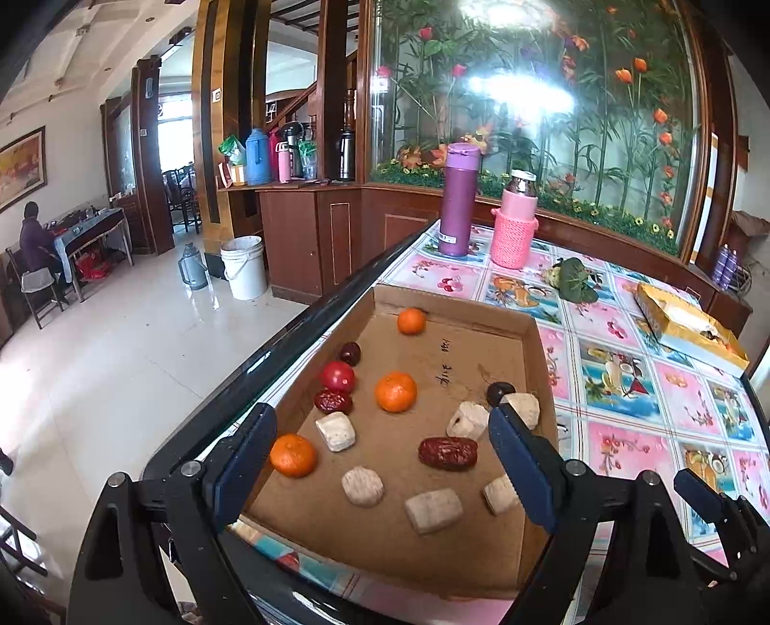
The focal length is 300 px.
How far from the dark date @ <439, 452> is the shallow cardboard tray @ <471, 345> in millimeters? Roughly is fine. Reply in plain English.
The Euclidean distance from the shallow cardboard tray @ <471, 345> to the dark date @ <439, 452> measures 163 millimeters.
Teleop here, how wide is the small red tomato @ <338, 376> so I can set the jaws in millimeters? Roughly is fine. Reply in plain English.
The real-world width of the small red tomato @ <338, 376> is close to 30 millimeters.
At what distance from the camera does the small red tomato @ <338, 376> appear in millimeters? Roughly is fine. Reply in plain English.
The depth of the small red tomato @ <338, 376> is 253 millimeters.
